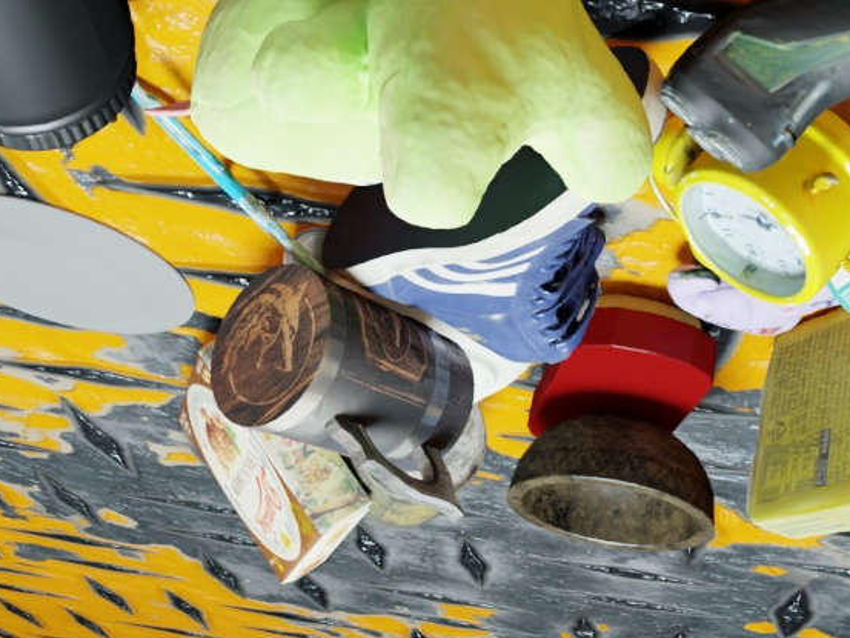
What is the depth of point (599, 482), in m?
0.798
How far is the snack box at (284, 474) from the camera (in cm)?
95.2
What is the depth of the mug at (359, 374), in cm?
68.5
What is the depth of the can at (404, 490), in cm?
93.7
